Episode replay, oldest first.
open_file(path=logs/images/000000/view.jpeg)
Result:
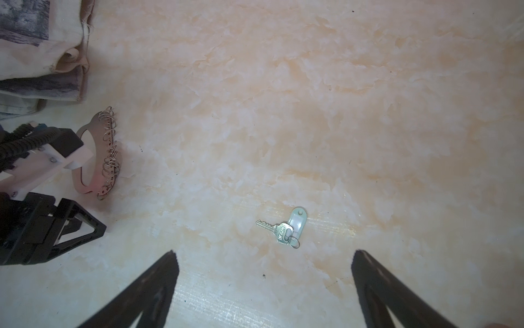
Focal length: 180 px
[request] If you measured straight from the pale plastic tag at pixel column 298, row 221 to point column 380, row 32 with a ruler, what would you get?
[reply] 32.8 centimeters
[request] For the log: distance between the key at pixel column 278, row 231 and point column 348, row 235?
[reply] 9.4 centimeters
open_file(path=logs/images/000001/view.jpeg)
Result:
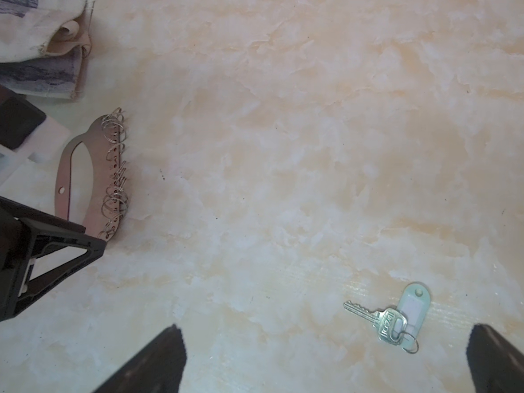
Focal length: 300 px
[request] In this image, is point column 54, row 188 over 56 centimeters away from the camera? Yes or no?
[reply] no
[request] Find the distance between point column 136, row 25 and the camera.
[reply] 43.6 centimeters
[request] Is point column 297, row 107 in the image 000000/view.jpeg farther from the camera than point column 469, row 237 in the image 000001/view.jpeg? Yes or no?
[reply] yes
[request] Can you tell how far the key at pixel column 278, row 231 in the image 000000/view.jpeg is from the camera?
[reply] 25.6 centimeters
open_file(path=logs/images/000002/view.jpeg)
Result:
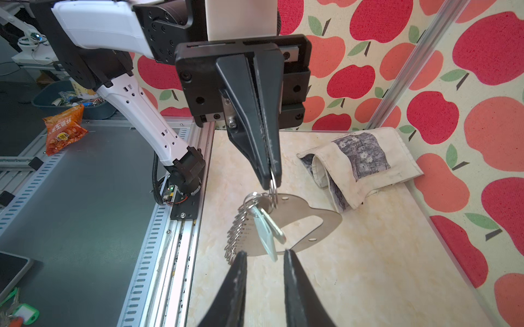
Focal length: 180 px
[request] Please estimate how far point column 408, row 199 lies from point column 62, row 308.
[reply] 96.3 centimeters
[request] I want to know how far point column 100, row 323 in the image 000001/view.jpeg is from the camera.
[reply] 33.3 centimeters
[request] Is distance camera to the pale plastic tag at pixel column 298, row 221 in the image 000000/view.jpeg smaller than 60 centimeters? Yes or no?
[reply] yes
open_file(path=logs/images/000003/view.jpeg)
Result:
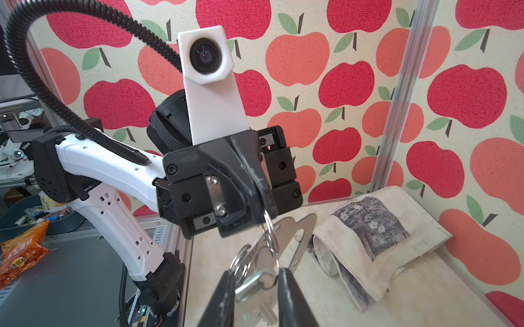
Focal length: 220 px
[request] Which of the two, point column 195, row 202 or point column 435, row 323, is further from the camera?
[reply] point column 435, row 323
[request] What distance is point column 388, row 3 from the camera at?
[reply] 58.2 centimeters
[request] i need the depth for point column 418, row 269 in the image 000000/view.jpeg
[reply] 22.8 centimeters
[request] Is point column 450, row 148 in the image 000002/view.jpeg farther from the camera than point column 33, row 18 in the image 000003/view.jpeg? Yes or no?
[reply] yes
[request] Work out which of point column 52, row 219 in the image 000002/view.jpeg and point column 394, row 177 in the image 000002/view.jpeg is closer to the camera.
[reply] point column 52, row 219 in the image 000002/view.jpeg
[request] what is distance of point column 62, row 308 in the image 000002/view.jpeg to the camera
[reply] 38.1 centimeters
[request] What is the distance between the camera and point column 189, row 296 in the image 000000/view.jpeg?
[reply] 25.0 centimeters
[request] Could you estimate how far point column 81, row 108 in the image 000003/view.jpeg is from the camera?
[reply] 58.0 centimeters
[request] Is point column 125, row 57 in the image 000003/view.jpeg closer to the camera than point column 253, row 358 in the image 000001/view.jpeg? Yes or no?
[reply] no
